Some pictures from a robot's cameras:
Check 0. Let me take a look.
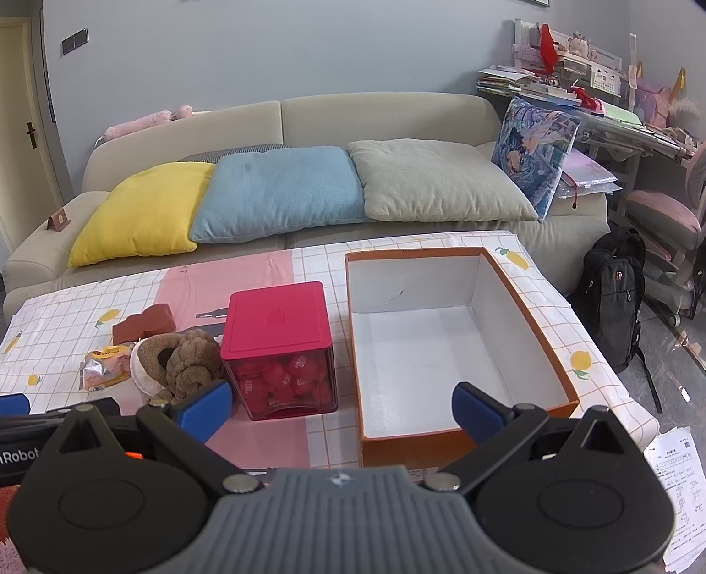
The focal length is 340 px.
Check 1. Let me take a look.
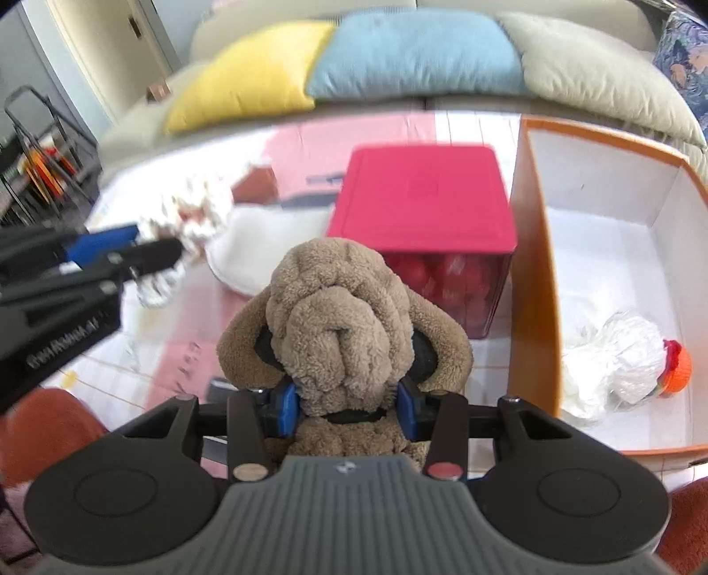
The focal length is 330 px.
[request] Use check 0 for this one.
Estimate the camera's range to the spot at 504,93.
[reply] Roughly 49.8 in from the viewpoint.
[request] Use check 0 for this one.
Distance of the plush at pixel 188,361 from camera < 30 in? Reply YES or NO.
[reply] YES
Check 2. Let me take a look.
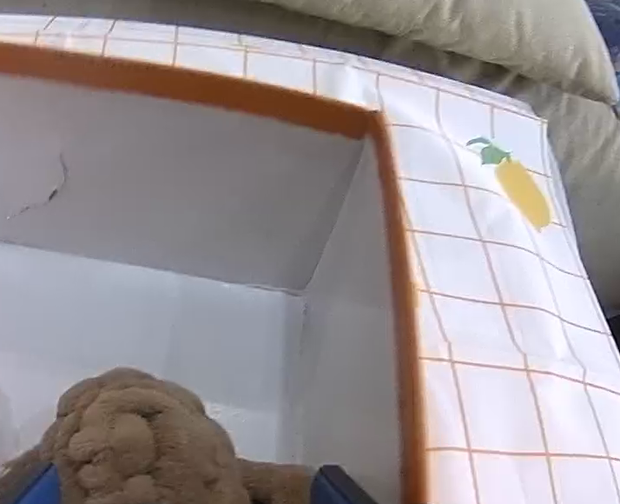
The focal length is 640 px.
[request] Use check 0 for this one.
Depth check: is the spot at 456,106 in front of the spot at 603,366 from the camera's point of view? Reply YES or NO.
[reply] NO
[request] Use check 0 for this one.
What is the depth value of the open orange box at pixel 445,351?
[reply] Estimated at 19.4 in.
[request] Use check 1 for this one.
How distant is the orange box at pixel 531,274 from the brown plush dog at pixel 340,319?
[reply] That's roughly 6.6 in.
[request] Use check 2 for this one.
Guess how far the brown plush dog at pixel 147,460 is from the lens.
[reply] I'd say 7.2 in.
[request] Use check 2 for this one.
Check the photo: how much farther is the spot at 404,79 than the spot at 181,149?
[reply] Approximately 9.3 in.
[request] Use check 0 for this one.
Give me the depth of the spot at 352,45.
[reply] About 51.1 in.
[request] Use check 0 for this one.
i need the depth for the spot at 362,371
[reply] Estimated at 18.5 in.
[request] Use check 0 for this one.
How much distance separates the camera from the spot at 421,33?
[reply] About 50.8 in from the camera.
